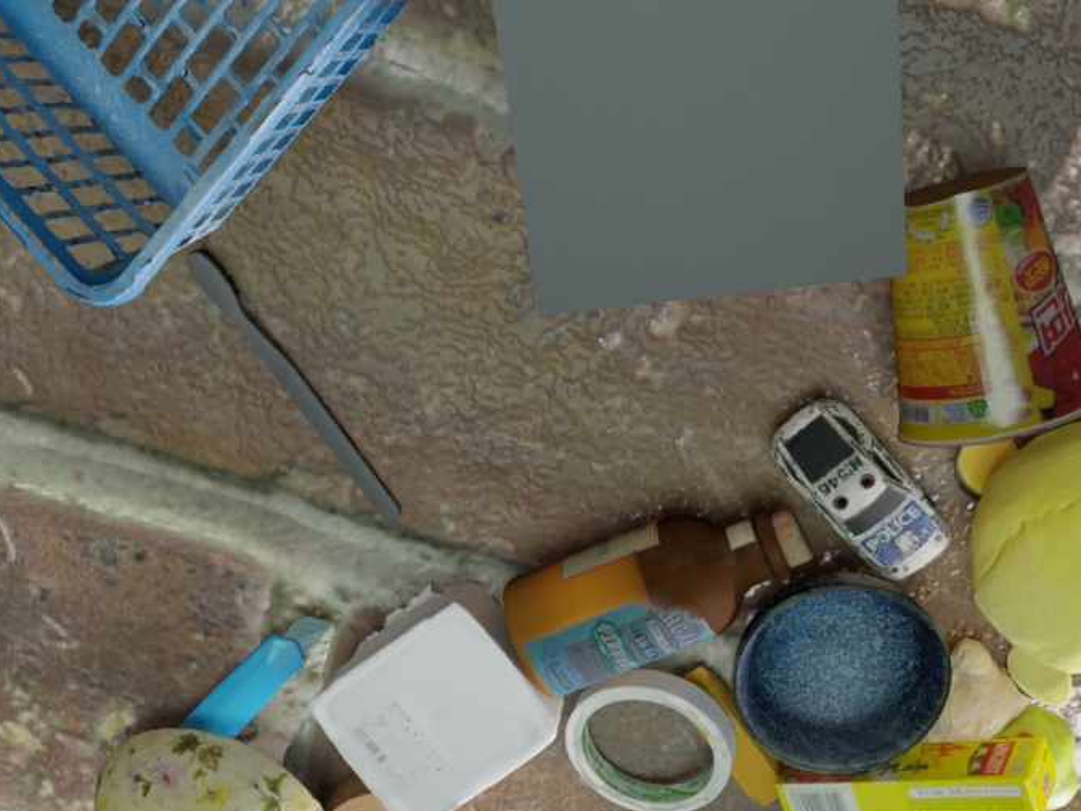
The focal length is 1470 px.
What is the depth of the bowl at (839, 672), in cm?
79.1
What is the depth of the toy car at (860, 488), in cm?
75.9
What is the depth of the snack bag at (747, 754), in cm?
83.5
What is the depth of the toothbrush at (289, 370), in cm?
74.3
